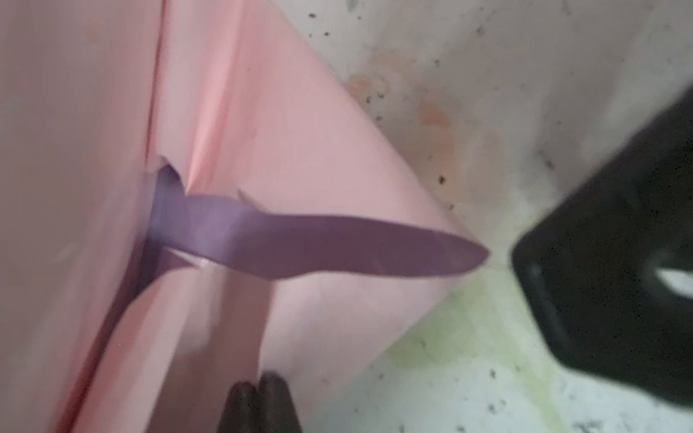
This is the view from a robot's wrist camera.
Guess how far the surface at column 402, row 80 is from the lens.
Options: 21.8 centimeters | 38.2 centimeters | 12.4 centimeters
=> 12.4 centimeters
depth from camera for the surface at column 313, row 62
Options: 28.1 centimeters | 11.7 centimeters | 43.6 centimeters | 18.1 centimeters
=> 11.7 centimeters
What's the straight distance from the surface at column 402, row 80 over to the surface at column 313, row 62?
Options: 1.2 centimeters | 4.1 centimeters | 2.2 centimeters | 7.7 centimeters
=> 2.2 centimeters
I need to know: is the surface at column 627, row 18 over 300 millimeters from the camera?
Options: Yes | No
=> No
